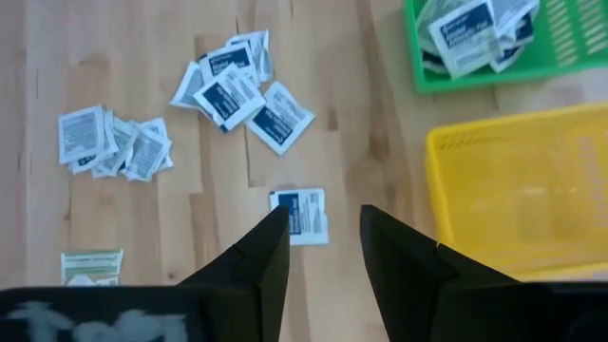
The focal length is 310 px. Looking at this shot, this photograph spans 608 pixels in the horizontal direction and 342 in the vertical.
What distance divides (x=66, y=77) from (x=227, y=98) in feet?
0.565

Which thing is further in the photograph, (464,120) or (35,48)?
(35,48)

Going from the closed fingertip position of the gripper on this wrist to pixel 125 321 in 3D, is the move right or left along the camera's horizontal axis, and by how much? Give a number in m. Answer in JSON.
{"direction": "left", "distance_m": 0.031}

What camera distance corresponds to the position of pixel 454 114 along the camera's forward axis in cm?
28.0

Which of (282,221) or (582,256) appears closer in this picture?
(282,221)

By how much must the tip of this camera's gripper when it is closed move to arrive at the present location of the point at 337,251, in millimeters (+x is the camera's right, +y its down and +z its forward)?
(22, 53, 167)

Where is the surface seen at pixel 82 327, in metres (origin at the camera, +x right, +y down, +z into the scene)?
(-0.026, 0.019, 0.037)

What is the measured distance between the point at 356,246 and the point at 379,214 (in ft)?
0.614

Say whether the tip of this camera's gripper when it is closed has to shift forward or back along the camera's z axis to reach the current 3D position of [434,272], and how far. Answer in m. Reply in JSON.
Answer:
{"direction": "back", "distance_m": 0.047}

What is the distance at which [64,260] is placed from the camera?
0.958 feet

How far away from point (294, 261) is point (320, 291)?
3.4cm

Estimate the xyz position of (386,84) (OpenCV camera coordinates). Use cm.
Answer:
(7.9, -8.0, 28.7)

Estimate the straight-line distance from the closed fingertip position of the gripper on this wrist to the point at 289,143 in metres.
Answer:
0.183

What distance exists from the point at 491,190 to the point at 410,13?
0.537 ft

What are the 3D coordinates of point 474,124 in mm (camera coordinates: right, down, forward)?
(124, -33, 221)

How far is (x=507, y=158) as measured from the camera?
27.0 cm

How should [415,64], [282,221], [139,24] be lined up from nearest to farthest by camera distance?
[282,221], [415,64], [139,24]

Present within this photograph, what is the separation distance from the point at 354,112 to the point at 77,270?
0.980ft

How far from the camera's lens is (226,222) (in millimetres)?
285

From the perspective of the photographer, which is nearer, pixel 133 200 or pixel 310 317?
pixel 310 317

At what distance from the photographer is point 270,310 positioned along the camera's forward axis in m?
0.071

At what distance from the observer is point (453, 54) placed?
0.253 metres

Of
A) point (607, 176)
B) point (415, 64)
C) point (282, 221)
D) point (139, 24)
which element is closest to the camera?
point (282, 221)

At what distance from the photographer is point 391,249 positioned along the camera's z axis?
79 mm

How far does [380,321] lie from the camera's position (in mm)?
267

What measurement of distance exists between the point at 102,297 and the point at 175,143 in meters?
0.281

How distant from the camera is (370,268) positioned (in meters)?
0.096
